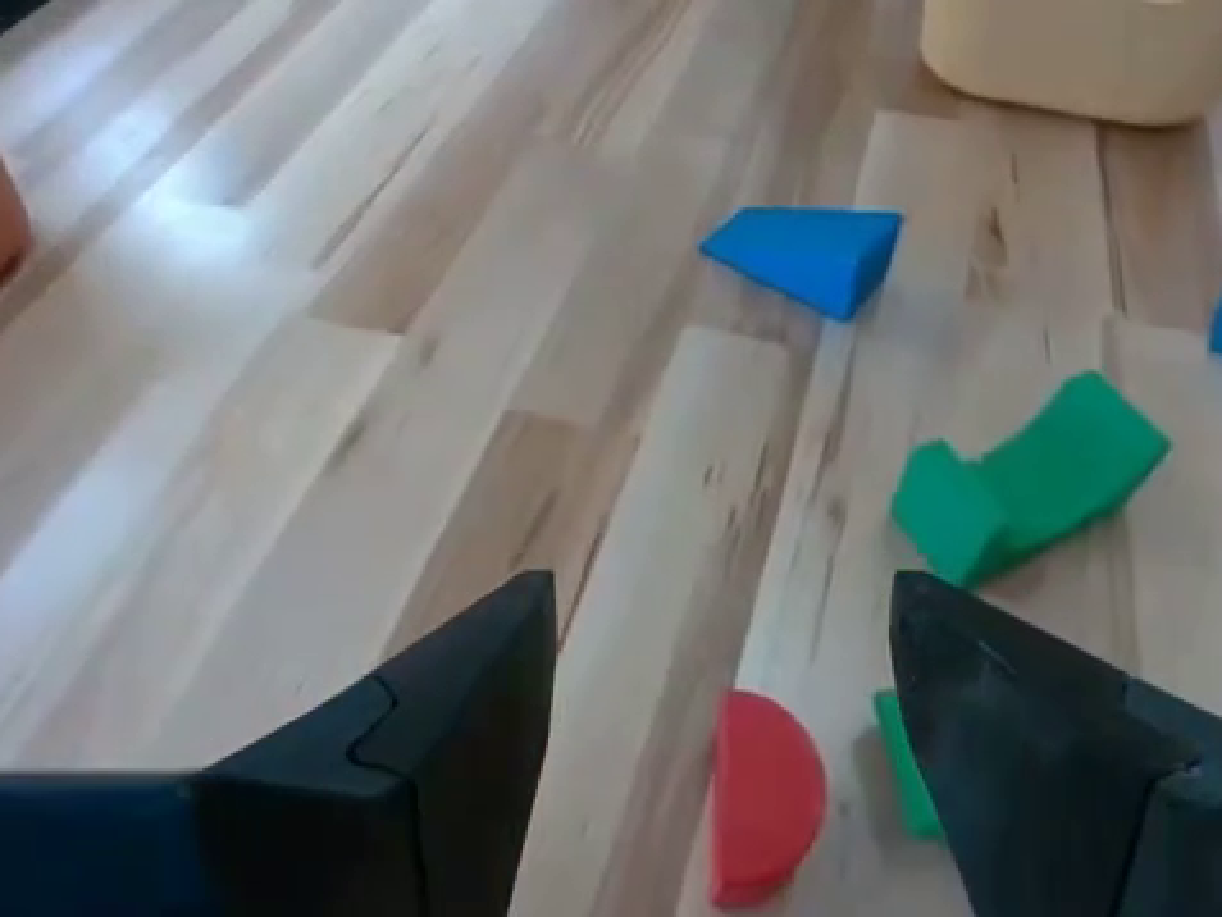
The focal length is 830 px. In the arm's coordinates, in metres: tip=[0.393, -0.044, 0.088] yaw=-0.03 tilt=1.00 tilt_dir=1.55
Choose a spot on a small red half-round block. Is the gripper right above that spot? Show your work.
Small red half-round block: at (767, 795)
Spot straight below the gripper: (714, 770)
Offset right in the image: about 0.010 m
Offset up in the image: about -0.005 m
Image right, in the arm's axes = (cos(yaw), sin(yaw)) = (cos(-0.03), sin(-0.03)) = (1.000, -0.030)
Image up, in the arm's axes = (-sin(yaw), cos(yaw)) = (0.030, 1.000)
Move = offset right * image right + offset up * image up = 0.010 * (1.000, -0.030) + (-0.005) * (0.030, 1.000) = (0.010, -0.005) m
Target = tip + move = (0.393, -0.044) + (0.010, -0.005) = (0.403, -0.049) m
Distance to move = sqrt(0.010^2 + (-0.005)^2) = 0.011 m
Lined up (within 0.02 m)? 0.011 < 0.02, so yes
